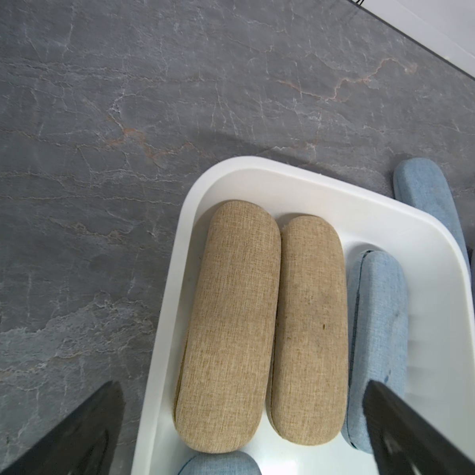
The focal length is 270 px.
Would a small pan to the left move the blue fabric case at pixel x=378, y=291 closer to the edge of the picture?
Answer: yes
Which direction of camera yaw, right or left, would bring the white storage bin at pixel x=370, y=220 closer to the middle of the image?
Answer: right
